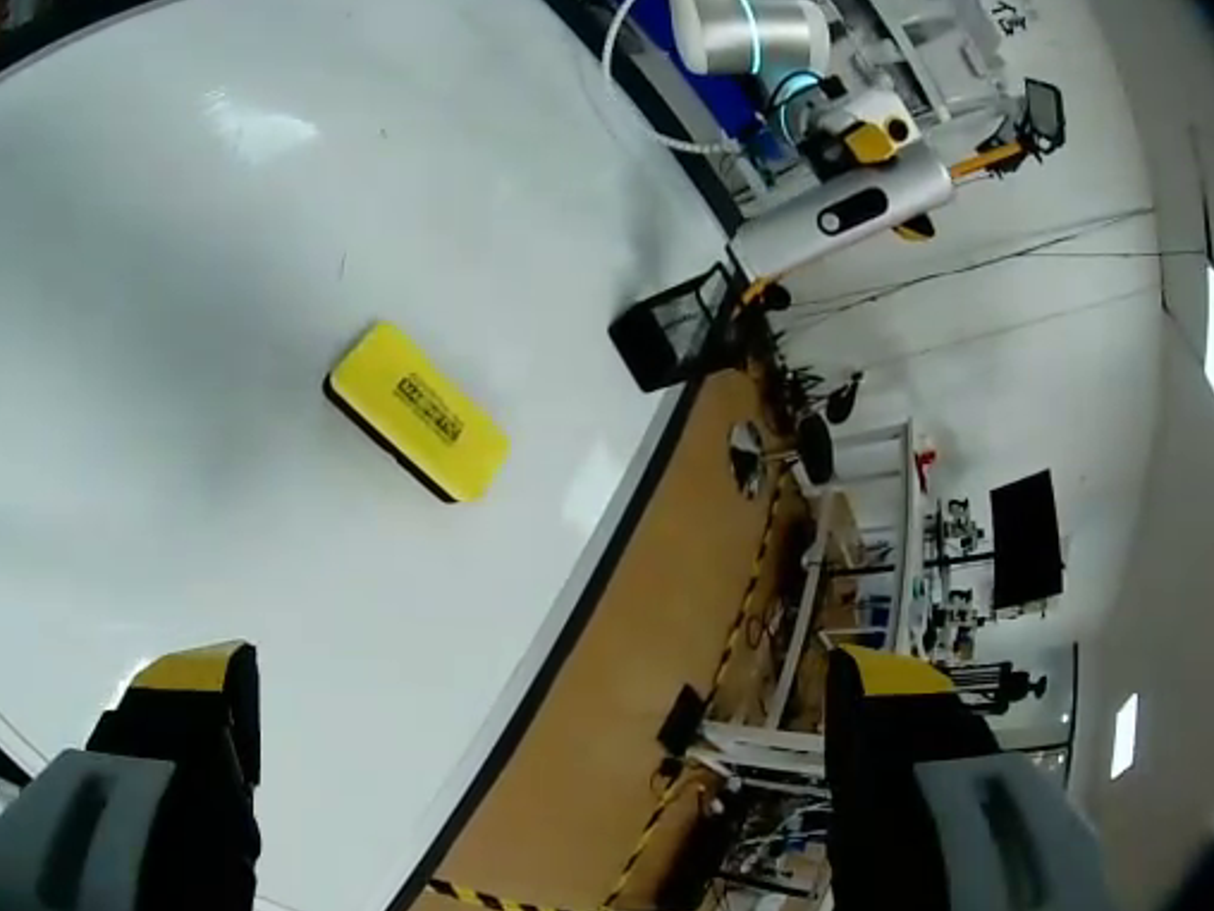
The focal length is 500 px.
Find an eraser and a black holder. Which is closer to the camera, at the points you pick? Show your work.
Eraser: at (417, 410), depth ≈ 27.1 cm
Black holder: at (684, 326), depth ≈ 39.5 cm
Depths: 27.1 < 39.5
Closer: eraser
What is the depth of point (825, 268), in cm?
218.6
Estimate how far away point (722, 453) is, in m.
2.091
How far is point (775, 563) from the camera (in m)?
2.247
